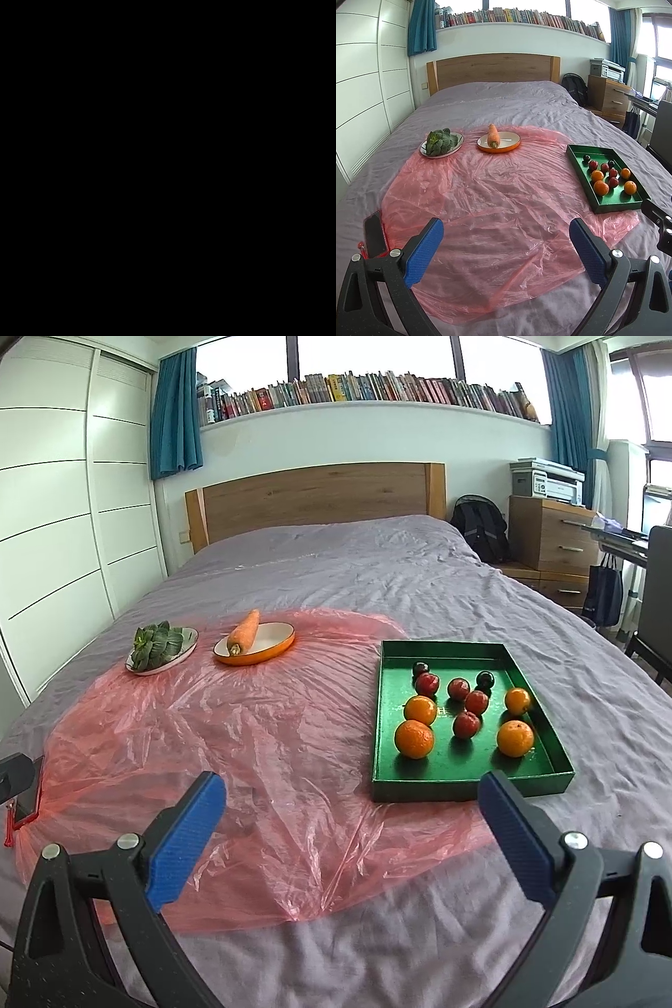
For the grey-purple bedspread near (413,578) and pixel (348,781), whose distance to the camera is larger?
The grey-purple bedspread near (413,578)
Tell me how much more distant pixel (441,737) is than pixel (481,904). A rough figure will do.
18 centimeters
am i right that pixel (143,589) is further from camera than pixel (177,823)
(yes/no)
Yes
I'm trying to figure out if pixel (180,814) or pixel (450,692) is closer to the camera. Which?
Pixel (180,814)
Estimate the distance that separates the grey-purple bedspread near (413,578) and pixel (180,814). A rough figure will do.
100 centimeters
